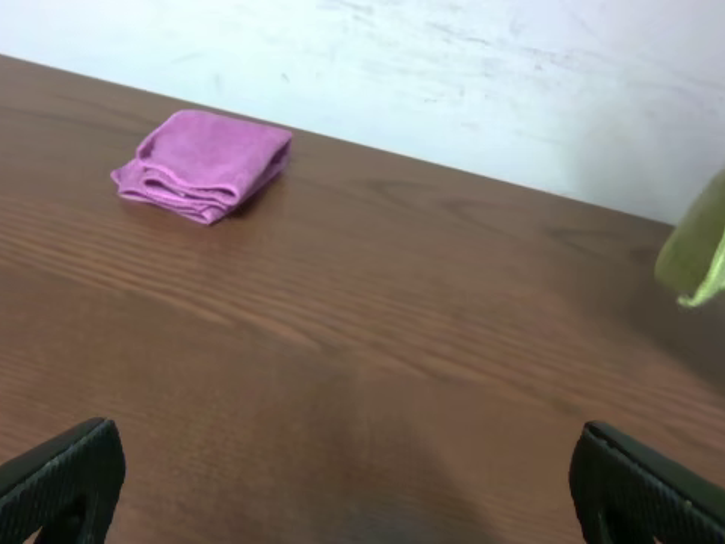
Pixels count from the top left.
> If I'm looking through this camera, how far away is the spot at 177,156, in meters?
0.427 meters or so.
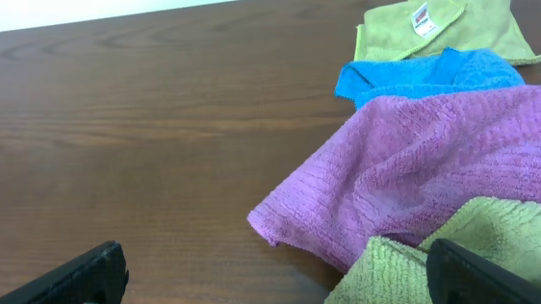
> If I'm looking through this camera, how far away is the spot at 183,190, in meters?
0.287 meters or so.
